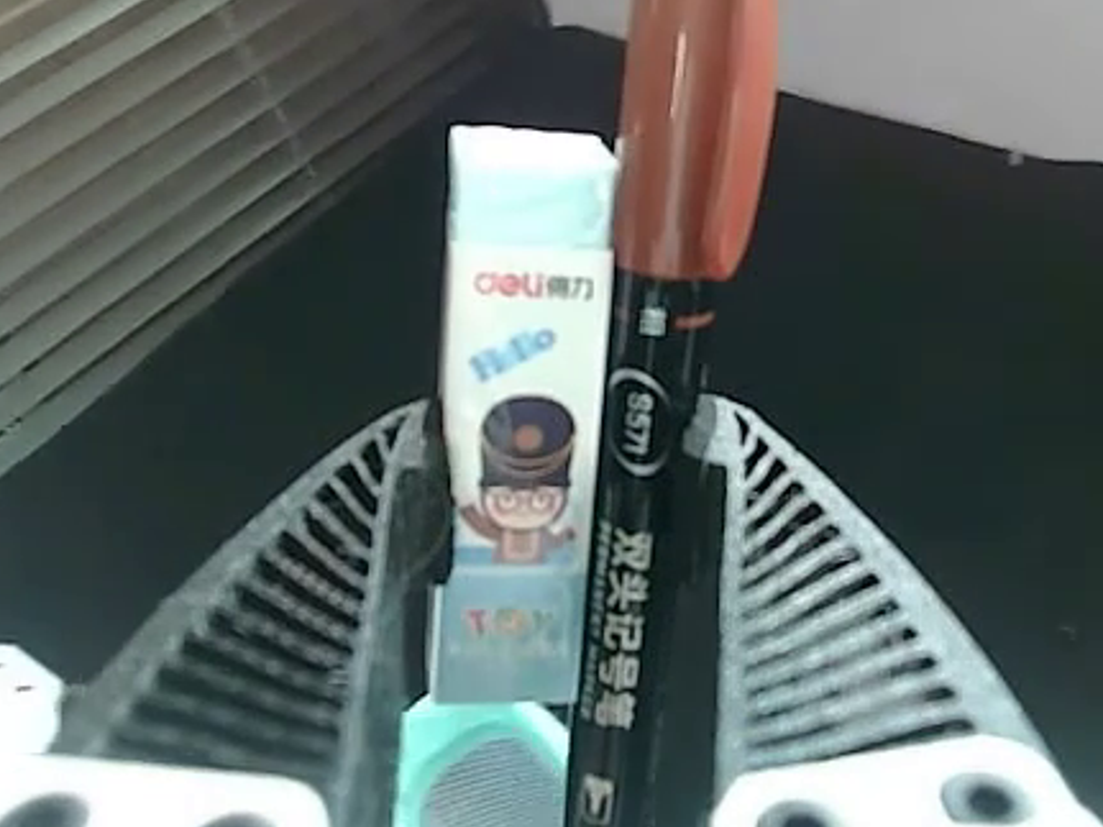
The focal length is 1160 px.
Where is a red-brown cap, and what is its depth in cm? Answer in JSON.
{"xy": [699, 80], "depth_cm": 11.7}
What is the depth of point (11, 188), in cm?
66.1
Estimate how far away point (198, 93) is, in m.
0.73
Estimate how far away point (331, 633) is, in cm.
9.7
